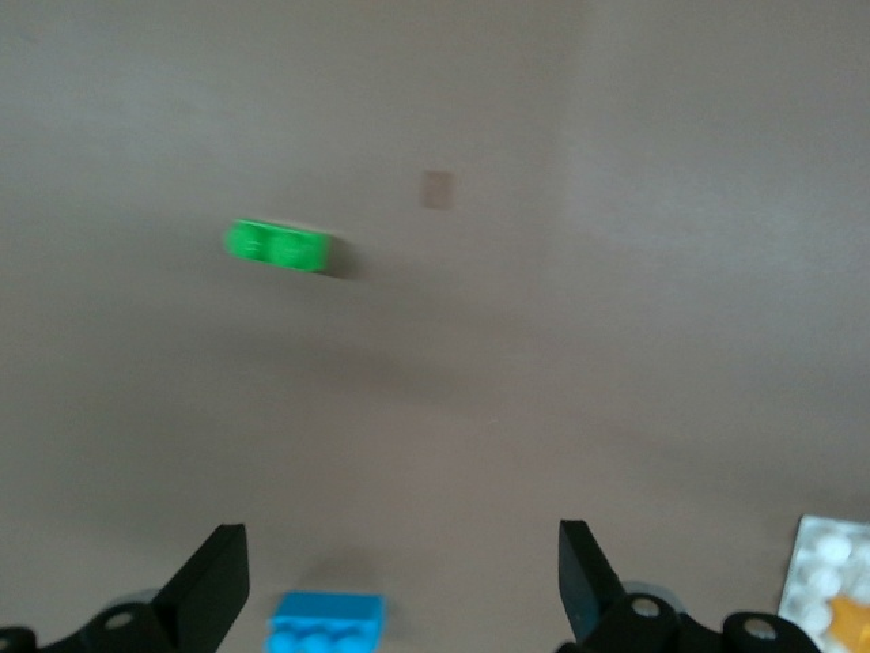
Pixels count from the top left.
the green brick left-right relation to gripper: Left.
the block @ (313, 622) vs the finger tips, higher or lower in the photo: Lower.
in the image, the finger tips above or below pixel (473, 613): Above.
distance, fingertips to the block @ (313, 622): 377 mm.
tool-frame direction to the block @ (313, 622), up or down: Down.
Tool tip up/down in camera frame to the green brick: Up.
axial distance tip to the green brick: 252 mm.
